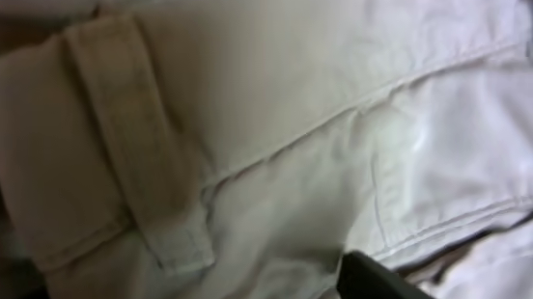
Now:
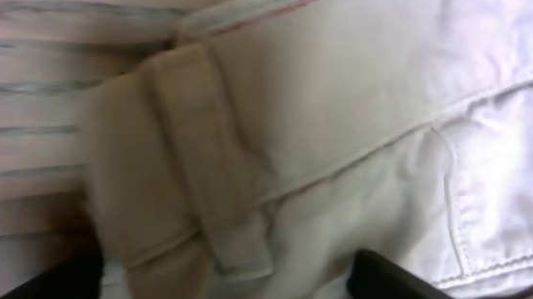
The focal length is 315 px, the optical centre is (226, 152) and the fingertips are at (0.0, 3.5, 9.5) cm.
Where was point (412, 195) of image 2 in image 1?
[347, 176]
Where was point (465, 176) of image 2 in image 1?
[388, 158]
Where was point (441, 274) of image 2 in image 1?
[371, 250]
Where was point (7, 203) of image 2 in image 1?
out of view
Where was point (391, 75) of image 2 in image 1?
[325, 60]
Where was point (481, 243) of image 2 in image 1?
[400, 218]
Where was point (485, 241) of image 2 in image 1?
[403, 216]
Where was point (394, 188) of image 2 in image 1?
[330, 170]
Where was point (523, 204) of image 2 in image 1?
[432, 182]
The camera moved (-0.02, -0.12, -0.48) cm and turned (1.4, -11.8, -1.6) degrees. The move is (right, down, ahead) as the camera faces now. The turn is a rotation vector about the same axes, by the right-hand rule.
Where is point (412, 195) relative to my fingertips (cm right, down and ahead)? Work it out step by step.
Same point in image 1: (347, 176)
Lens distortion: small, but the shift is too small to rely on once the turn is undone
Depth by eye ~ 8.8 cm
Right of the camera = (x - centre x) * depth / focal length = (412 - 226) * 8.8 / 315 = 5.2 cm
Down from the camera = (y - centre y) * depth / focal length = (195 - 152) * 8.8 / 315 = 1.2 cm
From the fingertips = (right, down, depth) - fingertips = (5.2, 1.2, 8.8) - (0.0, 3.5, 9.5) = (5.2, -2.3, -0.7) cm
Would the fingertips close on that exact spot? no
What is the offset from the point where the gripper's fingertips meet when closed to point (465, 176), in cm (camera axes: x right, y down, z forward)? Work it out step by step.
Same point in image 1: (388, 158)
Lens distortion: small, but the shift is too small to rely on once the turn is undone
Depth by eye ~ 8.7 cm
Right of the camera = (x - centre x) * depth / focal length = (465 - 226) * 8.7 / 315 = 6.6 cm
Down from the camera = (y - centre y) * depth / focal length = (176 - 152) * 8.7 / 315 = 0.7 cm
From the fingertips = (right, down, depth) - fingertips = (6.6, 0.7, 8.7) - (0.0, 3.5, 9.5) = (6.6, -2.8, -0.8) cm
Would the fingertips close on that exact spot? no
